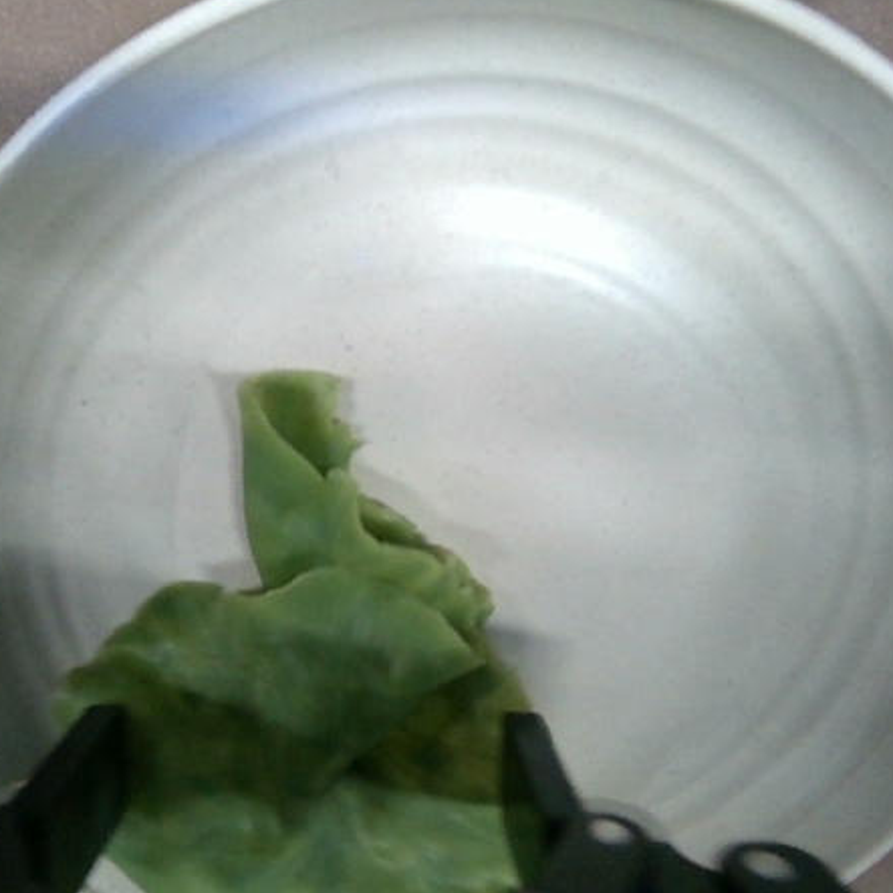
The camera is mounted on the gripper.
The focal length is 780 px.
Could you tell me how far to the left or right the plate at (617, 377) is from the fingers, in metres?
0.054 m right
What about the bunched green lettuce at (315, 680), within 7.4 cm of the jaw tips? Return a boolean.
True
